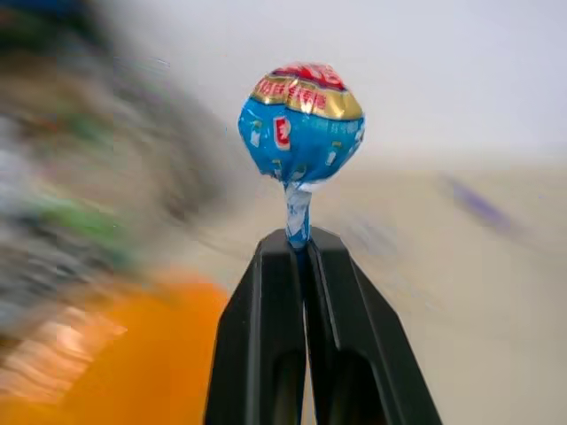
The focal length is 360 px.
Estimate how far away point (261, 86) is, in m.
0.09
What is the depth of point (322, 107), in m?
0.08
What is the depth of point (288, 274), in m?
0.07
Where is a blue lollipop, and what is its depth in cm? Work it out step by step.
Location: (301, 119)
Endpoints: (260, 172), (364, 124)
Apparent size = √((364 - 260)² + (172 - 124)²) = 115 px
Actual size ≈ 2.8 cm
Distance from the camera = focal length × actual size / apparent size = 360 × 2.8 / 115 = 8.8 cm
